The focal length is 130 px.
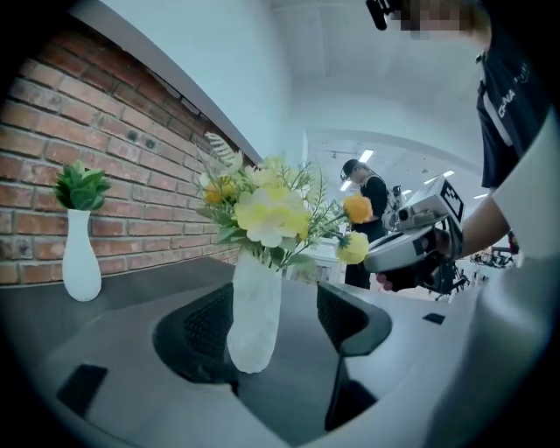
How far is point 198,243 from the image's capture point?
1.985 feet

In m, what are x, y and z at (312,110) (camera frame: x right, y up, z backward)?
(0.409, 1.375, -1.314)

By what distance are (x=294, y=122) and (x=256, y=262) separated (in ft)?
5.598

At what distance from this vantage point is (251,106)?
0.624m

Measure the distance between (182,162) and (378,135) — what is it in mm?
1818

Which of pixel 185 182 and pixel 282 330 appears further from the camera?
pixel 185 182

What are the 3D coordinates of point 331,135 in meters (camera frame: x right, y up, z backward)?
(0.621, 1.050, -1.362)

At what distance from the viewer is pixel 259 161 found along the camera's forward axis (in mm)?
926

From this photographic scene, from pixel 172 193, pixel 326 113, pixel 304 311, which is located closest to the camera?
pixel 304 311

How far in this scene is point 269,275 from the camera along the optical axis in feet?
0.497

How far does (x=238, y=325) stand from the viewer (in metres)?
0.138

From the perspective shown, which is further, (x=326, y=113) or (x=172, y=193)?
(x=326, y=113)

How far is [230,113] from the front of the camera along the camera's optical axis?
19.17 inches

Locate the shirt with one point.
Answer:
[512,88]

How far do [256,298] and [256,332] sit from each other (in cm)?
5.1

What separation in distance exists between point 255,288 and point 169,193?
20.87 inches

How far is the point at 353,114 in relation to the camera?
1175 millimetres

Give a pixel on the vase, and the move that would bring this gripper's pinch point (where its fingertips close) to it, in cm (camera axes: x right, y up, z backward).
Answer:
(255,320), offset (-3.8, -7.2, -3.4)

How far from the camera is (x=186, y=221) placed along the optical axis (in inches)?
20.78
